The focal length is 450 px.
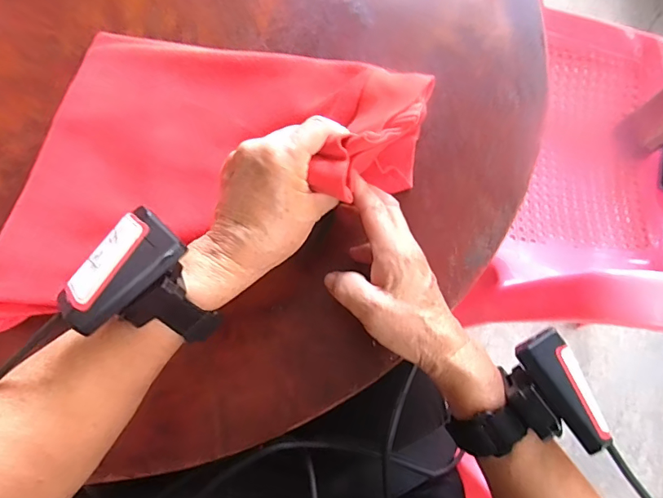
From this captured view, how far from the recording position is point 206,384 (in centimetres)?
36.3

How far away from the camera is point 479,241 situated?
39.2 centimetres

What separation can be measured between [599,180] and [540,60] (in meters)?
0.244

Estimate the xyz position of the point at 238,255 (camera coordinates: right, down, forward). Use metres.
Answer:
(-0.058, 0.004, 0.291)

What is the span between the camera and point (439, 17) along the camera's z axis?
45.2cm

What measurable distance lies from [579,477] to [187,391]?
0.282 meters

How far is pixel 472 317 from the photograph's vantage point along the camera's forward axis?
0.583 metres

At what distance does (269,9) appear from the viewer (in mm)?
461

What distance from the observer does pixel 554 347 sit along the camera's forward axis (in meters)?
0.267

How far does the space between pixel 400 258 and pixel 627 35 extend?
59.0 cm

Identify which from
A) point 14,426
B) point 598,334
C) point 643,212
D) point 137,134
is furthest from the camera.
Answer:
point 598,334

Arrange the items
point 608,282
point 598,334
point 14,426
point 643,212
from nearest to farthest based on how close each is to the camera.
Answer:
point 14,426 → point 608,282 → point 643,212 → point 598,334

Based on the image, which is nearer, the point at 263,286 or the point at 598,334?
the point at 263,286

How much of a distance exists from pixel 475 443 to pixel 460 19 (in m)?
0.396

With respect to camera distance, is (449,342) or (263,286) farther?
(263,286)

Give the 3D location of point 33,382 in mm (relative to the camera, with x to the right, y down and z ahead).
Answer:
(-164, 74, 263)

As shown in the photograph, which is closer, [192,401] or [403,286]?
[403,286]

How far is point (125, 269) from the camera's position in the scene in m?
0.251

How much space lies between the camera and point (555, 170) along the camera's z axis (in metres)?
0.598

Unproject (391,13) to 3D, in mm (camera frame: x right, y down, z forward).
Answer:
(62, -239, 457)

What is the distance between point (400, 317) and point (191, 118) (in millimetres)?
249

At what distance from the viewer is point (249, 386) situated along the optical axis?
0.363 metres

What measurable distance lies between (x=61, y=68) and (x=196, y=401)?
335mm
